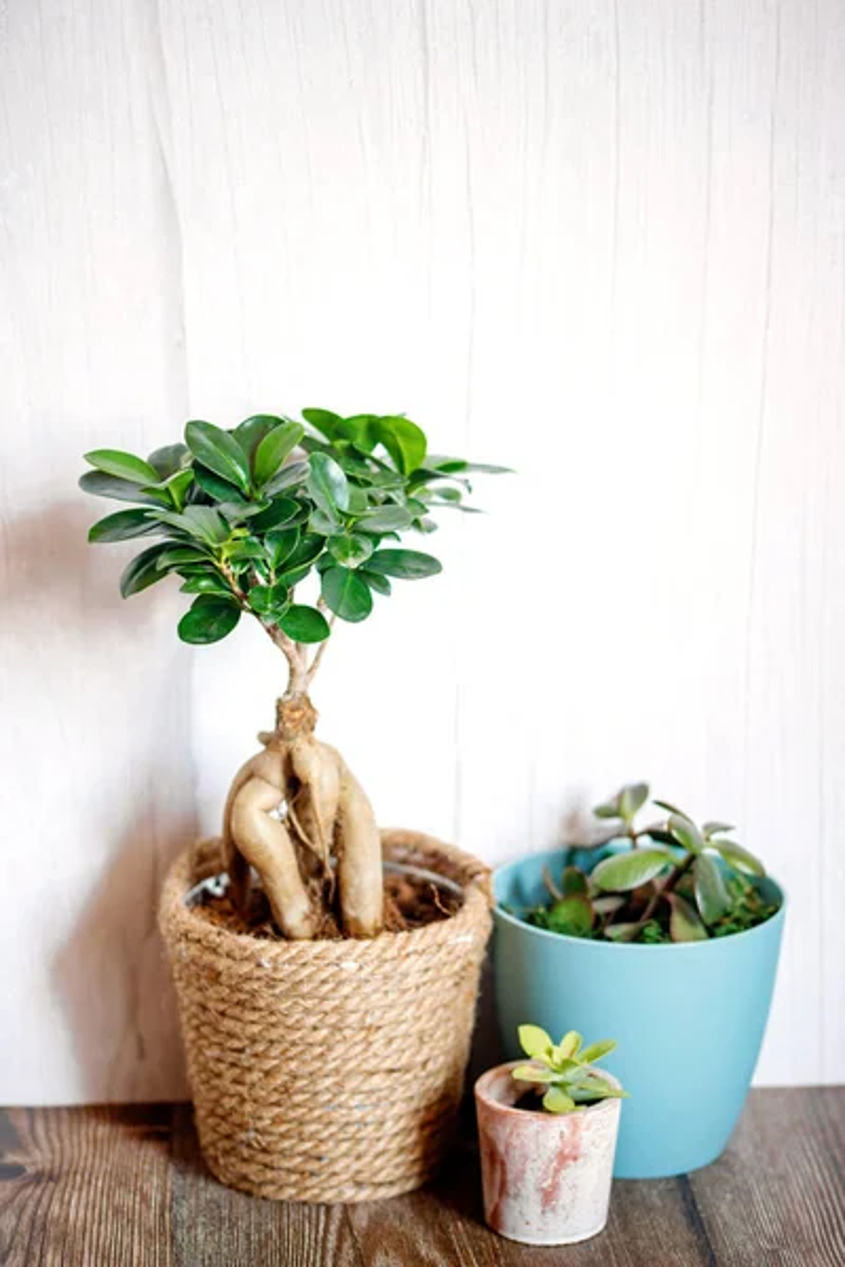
From where this photo was taken, how far away is the ficus ginseng bonsai at pixel x=263, y=571? (in centimetres) Answer in a sentence. From the viewpoint of this photo, the ficus ginseng bonsai at pixel x=263, y=571 is 86.2cm away.
What's the range from the camera to the blue ceramic pot at pixel x=647, y=1018? (in centimetres) Answer in a sentence. The distance between the camera and the blue ceramic pot at pixel x=647, y=1018 comes out to 91.1cm.
Need depth of the pink weathered pot at pixel x=543, y=1164 from the camera. (in centimetres) Answer in a sentence. The image puts the pink weathered pot at pixel x=543, y=1164 at a depth of 87.3cm.
what depth is the woven rope basket at
(in centimetres) Answer in a sentence. From where the picture was taken, the woven rope basket is about 88.5cm away.
Distance of the point at x=670, y=541 from the lens? (in centimetres) Answer in a sentence. The distance between the camera and the point at x=670, y=541 comes out to 98.2cm.
What's the length of the vector from the ficus ginseng bonsai at pixel x=263, y=571 to the blue ceramic pot at pixel x=647, y=1018? (in centimetres) Answer in a sentence. The straight-line distance between the ficus ginseng bonsai at pixel x=263, y=571 and the blue ceramic pot at pixel x=647, y=1018 is 25.2cm.
Estimate how far from the lens the point at x=389, y=83 is. (in centimetres) Answer in a sentence. Looking through the camera, the point at x=389, y=83 is about 93.4cm away.
